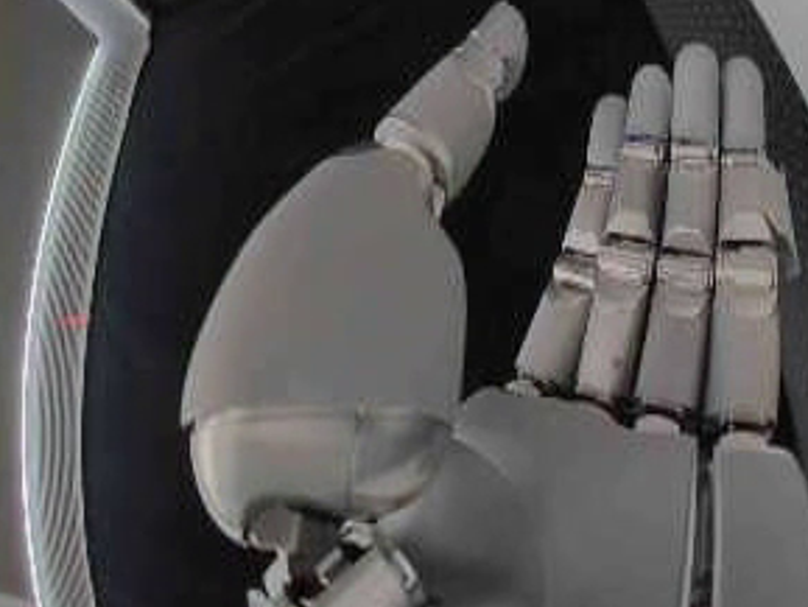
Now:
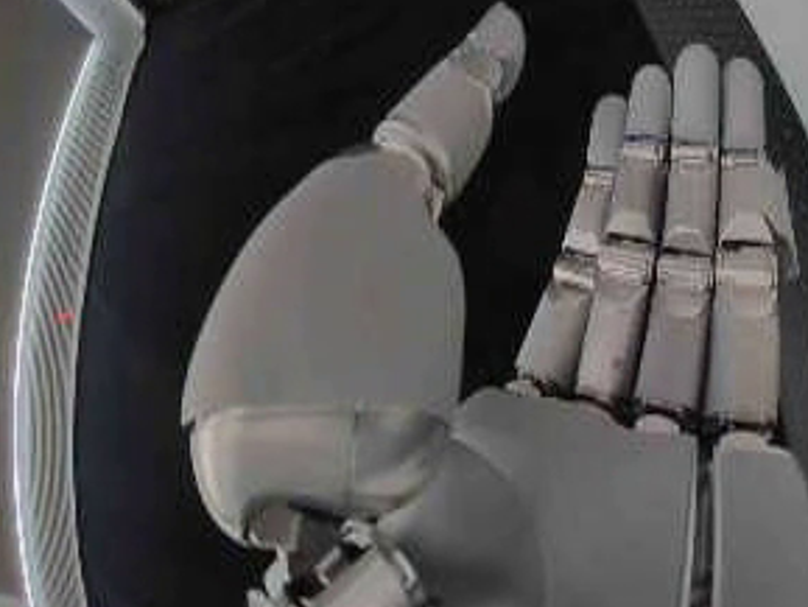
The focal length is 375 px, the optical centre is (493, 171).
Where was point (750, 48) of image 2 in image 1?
[756, 46]
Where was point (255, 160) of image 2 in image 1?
[260, 161]
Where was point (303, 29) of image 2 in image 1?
[307, 29]
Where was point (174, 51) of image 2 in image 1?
[179, 53]
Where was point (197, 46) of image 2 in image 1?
[201, 47]
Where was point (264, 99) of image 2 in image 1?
[268, 100]
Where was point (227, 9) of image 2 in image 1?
[231, 10]
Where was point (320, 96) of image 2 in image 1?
[324, 96]
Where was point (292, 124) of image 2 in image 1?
[297, 124]
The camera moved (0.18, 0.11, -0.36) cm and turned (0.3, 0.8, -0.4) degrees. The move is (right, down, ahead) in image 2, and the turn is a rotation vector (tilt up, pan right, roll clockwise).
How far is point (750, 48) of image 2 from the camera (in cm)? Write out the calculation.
Match in image 1: (756, 46)
Lens distortion: too large to triangulate
Estimated depth ~ 19.8 cm
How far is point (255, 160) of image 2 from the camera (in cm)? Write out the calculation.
Match in image 1: (260, 161)
Lens distortion: too large to triangulate
Estimated depth ~ 85.6 cm
